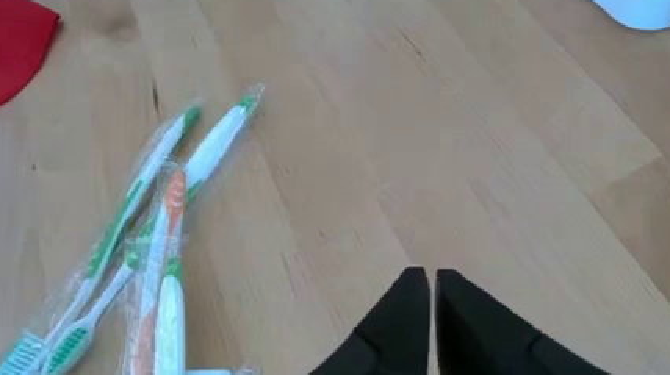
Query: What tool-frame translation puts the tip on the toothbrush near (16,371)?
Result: 194 millimeters to the left, then 108 millimeters down, then 108 millimeters forward
